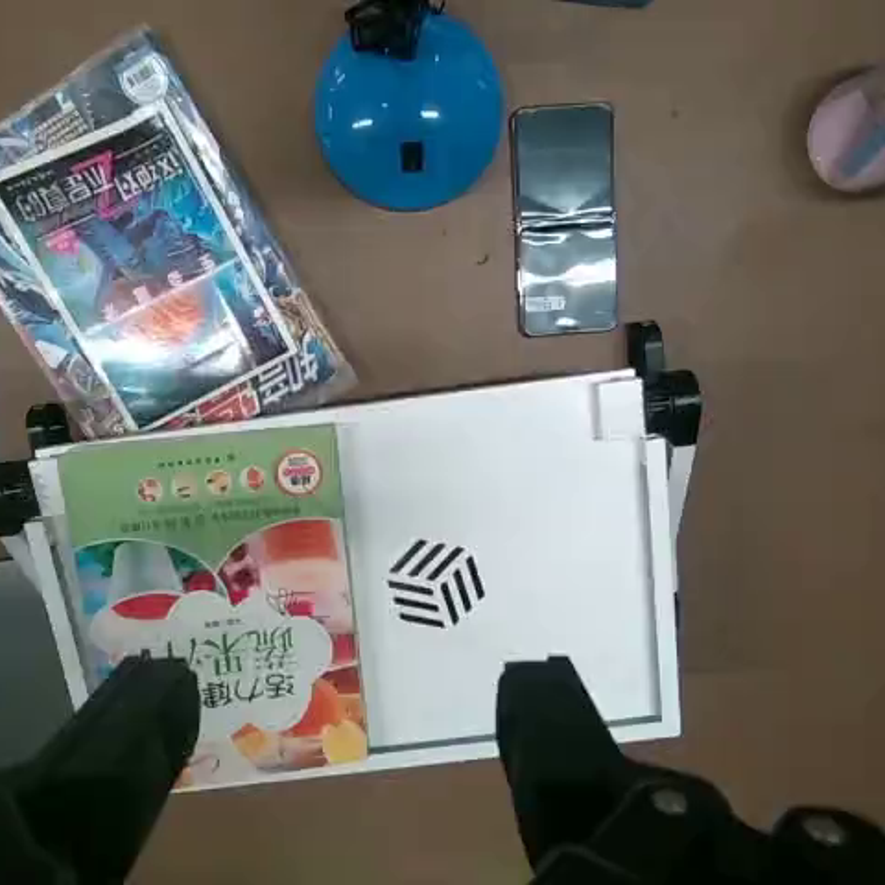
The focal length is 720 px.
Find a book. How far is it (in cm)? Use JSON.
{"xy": [207, 539], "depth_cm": 46.4}
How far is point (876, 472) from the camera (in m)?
0.58
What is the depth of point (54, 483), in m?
0.46
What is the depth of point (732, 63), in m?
0.52
